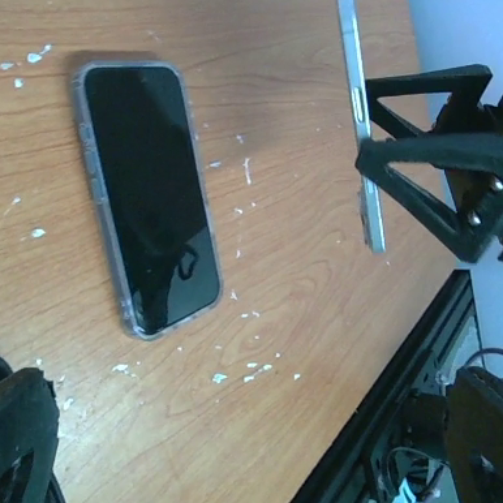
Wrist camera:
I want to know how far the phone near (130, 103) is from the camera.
27.6 cm.
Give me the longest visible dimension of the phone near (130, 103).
14.9 cm.
